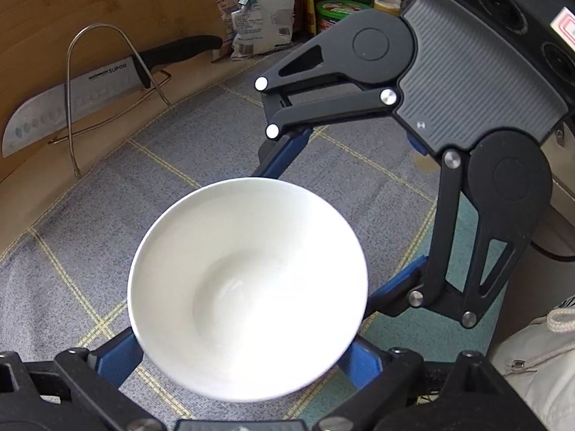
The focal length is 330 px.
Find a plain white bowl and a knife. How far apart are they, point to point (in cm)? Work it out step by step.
Plain white bowl: at (247, 286), depth ≈ 17.2 cm
Knife: at (40, 115), depth ≈ 26.0 cm
Offset in the image plane ≈ 25.4 cm
Depth offset = 26.0 − 17.2 = 8.8 cm
Straight-line distance = √(offset in the image plane² + depth offset²) = √(25.4² + 8.8²) = 26.9 cm
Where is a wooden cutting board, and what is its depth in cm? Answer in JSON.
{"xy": [25, 29], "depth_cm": 20.8}
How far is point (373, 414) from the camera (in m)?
0.062
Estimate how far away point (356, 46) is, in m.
0.119
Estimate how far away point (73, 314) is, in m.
0.245
